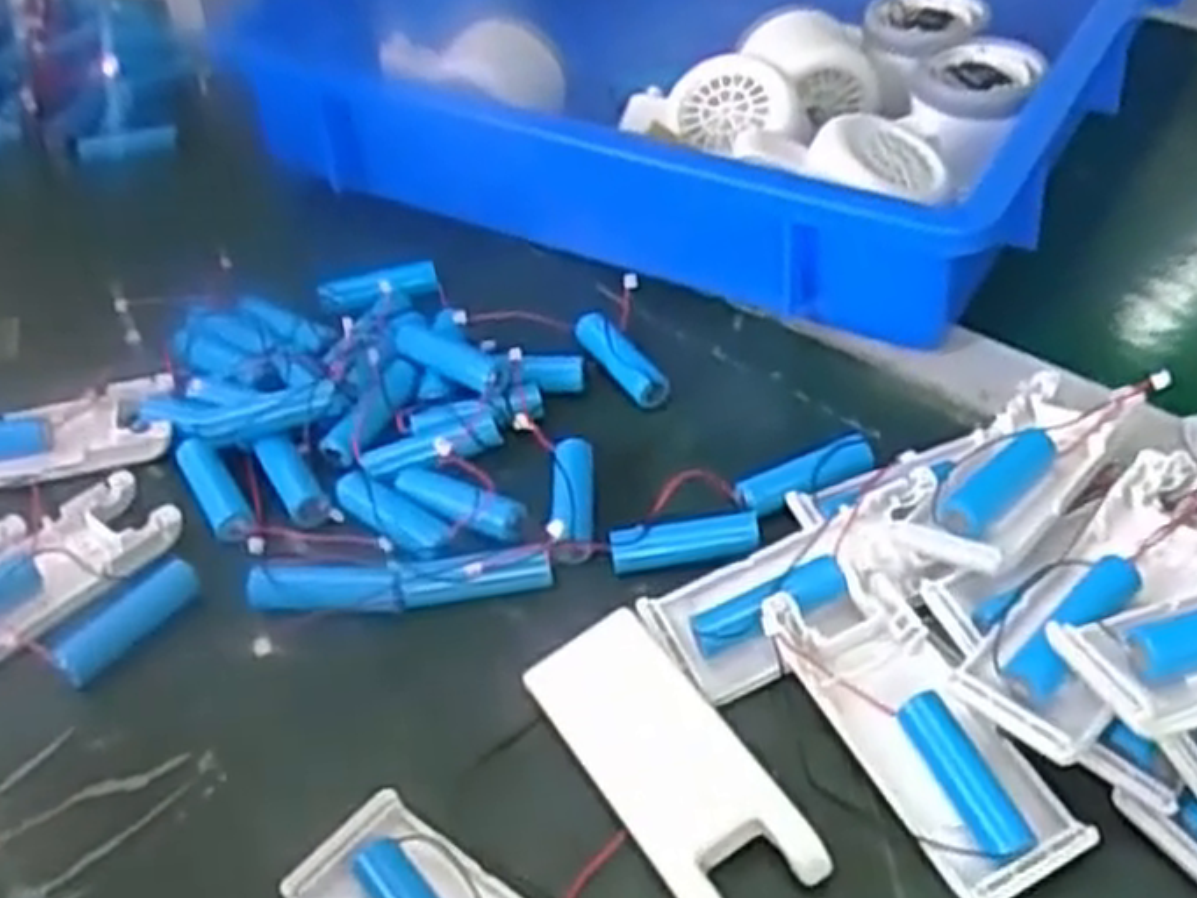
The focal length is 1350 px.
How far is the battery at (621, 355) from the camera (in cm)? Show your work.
Opposite edges: (579, 317), (663, 403)
Actual span ~ 4.7 cm
Apparent span = sqrt((663 - 579)**2 + (403 - 317)**2) = 120 px
Distance = focal length * actual span / apparent span = 1350 * 4.7 / 120 = 52.9 cm
